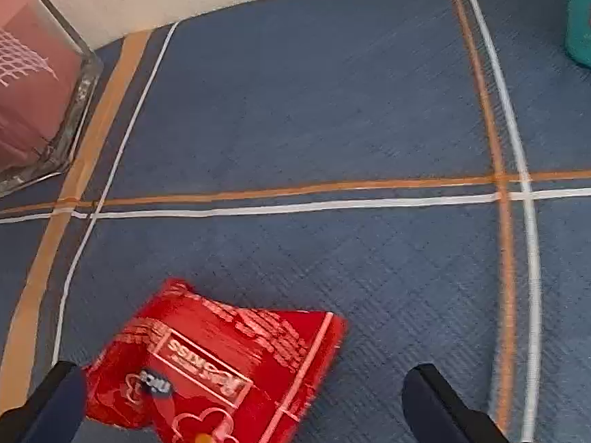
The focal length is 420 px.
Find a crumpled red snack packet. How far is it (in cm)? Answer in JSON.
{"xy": [227, 387], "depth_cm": 11.3}
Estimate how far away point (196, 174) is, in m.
0.197
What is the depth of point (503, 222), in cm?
12.7
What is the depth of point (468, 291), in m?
0.124
